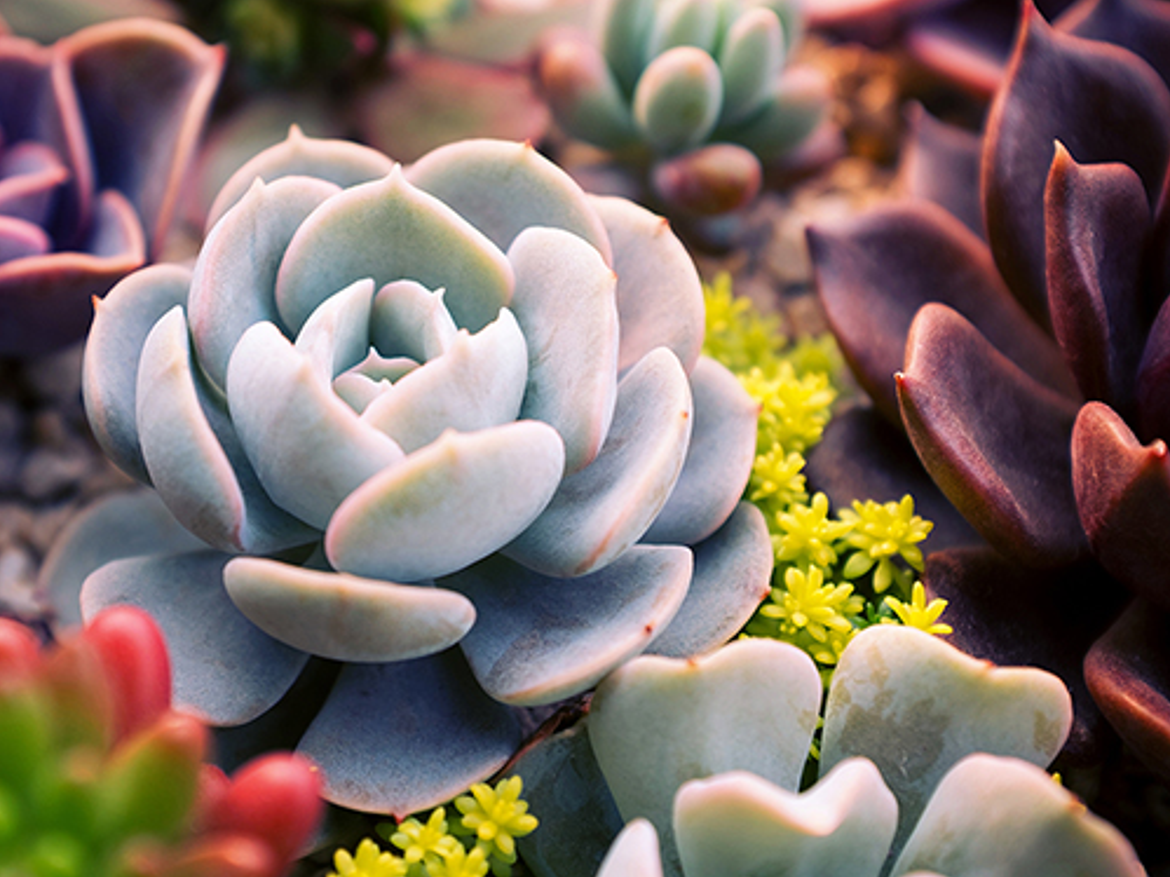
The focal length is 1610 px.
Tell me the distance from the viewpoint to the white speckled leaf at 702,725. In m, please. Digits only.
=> 0.188
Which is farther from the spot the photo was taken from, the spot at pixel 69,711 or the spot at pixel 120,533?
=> spot at pixel 120,533
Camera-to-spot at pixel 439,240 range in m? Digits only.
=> 0.204
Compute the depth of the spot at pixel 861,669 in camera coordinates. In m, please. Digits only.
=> 0.191
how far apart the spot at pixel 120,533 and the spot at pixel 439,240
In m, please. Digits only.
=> 0.064
